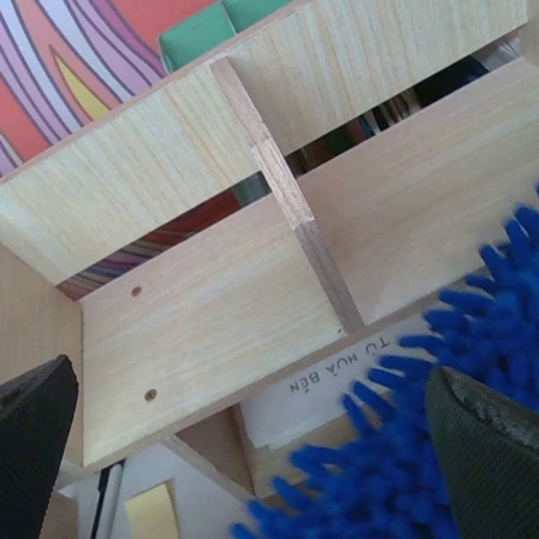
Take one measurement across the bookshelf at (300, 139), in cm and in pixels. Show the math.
Real size: about 18.3 cm
Opposite edges: (238, 37), (406, 313)
Size in pixels = sqrt((406 - 238)^2 + (313 - 37)^2) = 323 px
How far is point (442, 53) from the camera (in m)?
0.351
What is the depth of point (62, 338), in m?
0.386
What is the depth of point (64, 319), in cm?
40.0
